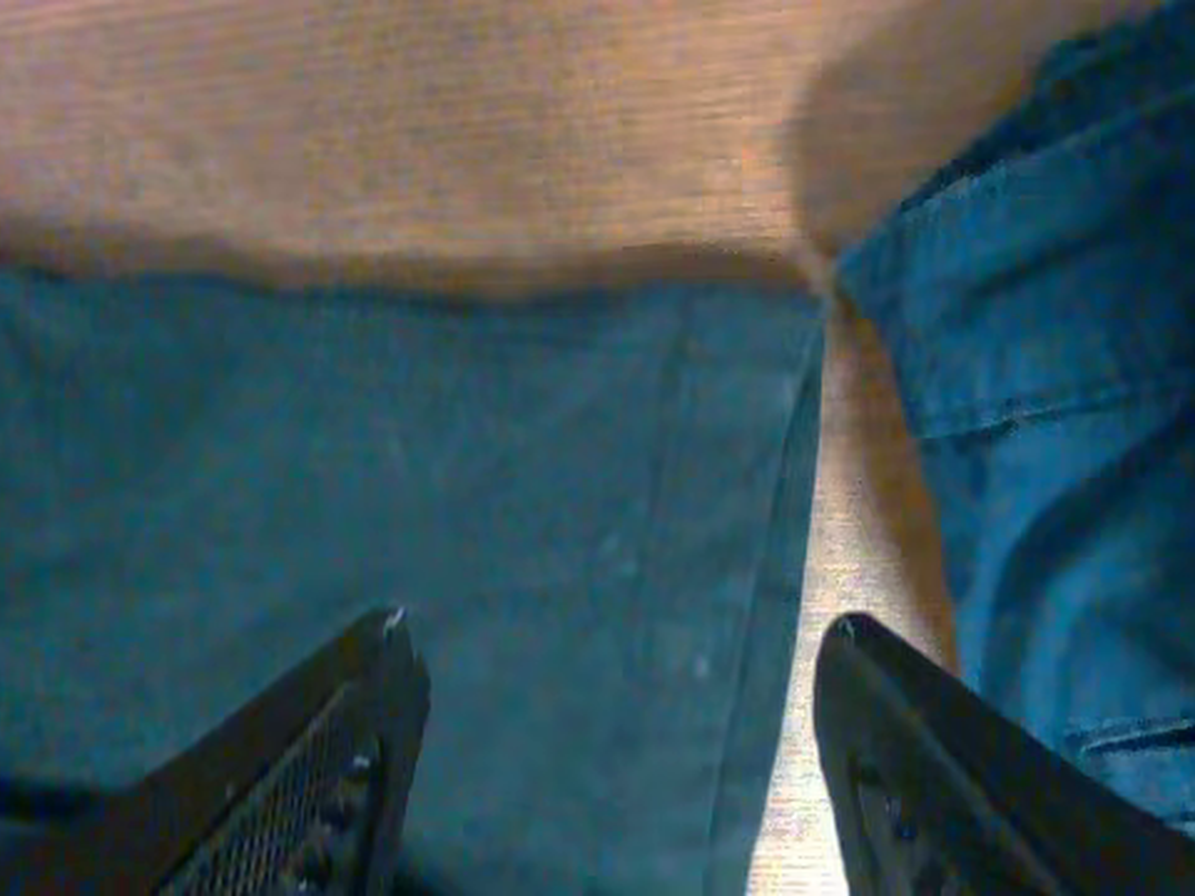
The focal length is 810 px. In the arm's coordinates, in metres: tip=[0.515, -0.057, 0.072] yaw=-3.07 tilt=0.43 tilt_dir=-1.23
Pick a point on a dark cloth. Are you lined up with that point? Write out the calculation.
Dark cloth: pixel (1134, 287)
Going straight down, the gripper lands at: (660, 602)
Offset right in the image ~ 0.072 m
Offset up in the image ~ 0.057 m
Image right, in the arm's axes = (cos(yaw), sin(yaw)) = (cos(-3.07), sin(-3.07)) = (-0.997, -0.072)
Image up, in the arm's axes = (-sin(yaw), cos(yaw)) = (0.072, -0.997)
Move = offset right * image right + offset up * image up = 0.072 * (-0.997, -0.072) + 0.057 * (0.072, -0.997) = (-0.068, -0.062) m
Target = tip + move = (0.515, -0.057) + (-0.068, -0.062) = (0.447, -0.119) m
Distance to move = sqrt((-0.068)**2 + (-0.062)**2) = 0.092 m
Lined up (within 0.02 m)? 0.092 >= 0.02, so no
